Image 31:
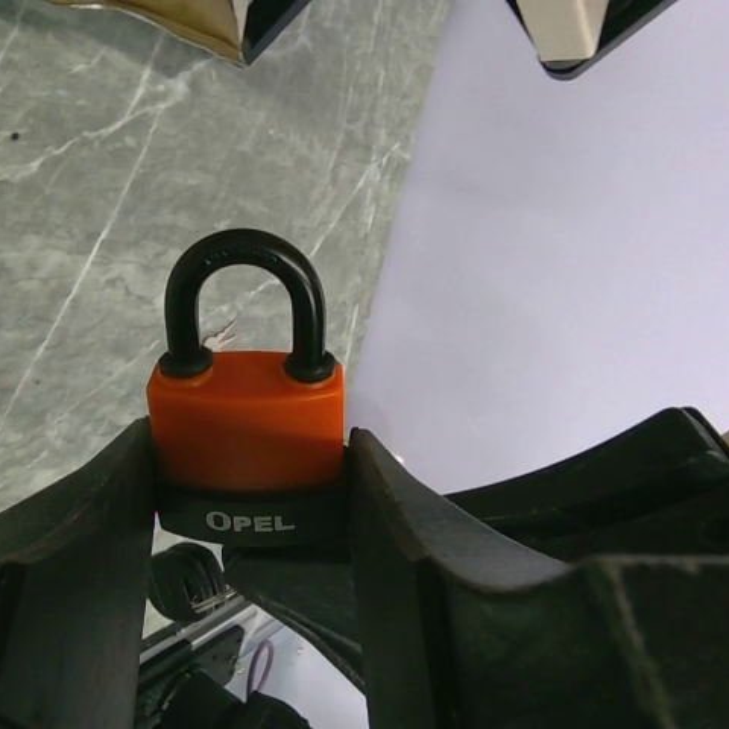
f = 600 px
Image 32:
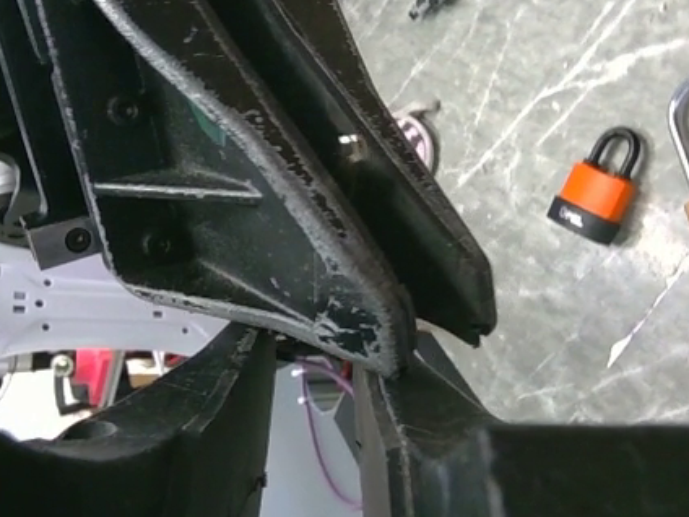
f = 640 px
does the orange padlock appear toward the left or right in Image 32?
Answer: right
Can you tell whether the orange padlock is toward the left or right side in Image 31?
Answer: left
